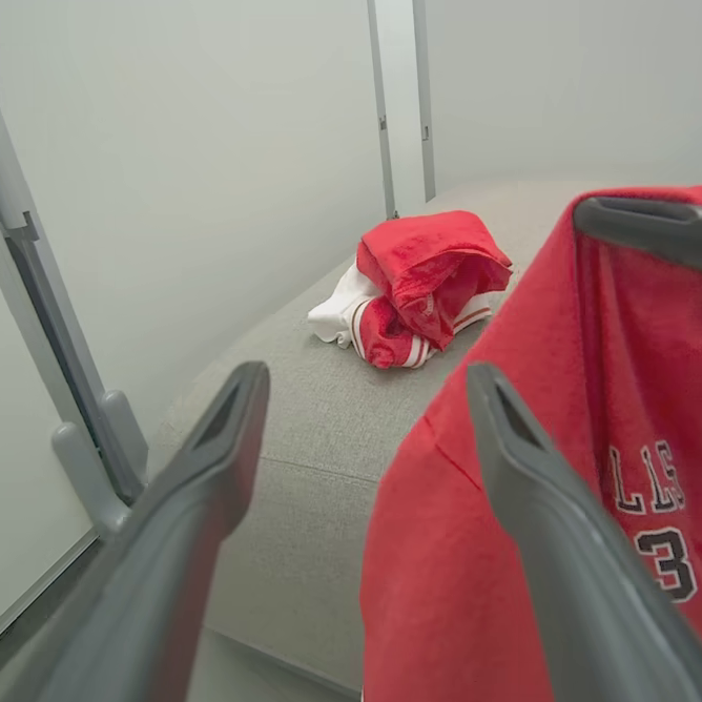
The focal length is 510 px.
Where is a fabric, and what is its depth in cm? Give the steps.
Location: (432, 261)
Endpoints: (391, 301), (488, 231)
Size in pixels = sqrt((488 - 391)^2 + (301 - 231)^2) = 120 px
Physical size ≈ 9.5 cm
Distance = focal length * physical size / size in pixels = 510 * 9.5 / 120 = 40.4 cm
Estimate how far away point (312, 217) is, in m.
1.17
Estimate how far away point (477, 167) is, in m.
1.30
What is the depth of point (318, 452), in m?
0.40
